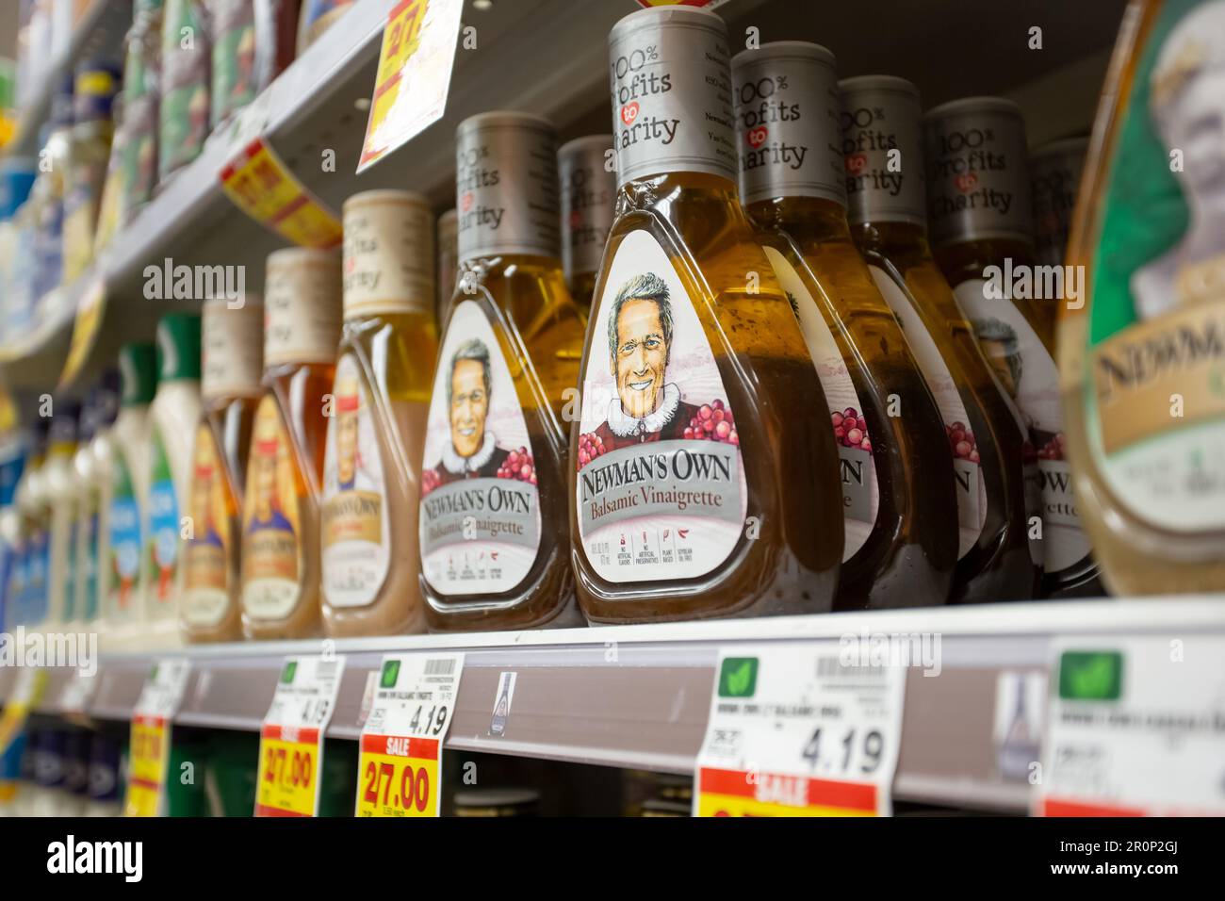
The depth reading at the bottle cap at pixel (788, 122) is 64.7cm.
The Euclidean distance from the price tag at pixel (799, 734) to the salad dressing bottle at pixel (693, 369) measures 15.0cm.
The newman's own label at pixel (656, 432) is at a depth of 60.0cm.
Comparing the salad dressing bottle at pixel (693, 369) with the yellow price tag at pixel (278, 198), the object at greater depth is the yellow price tag.
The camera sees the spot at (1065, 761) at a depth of 43.8cm.
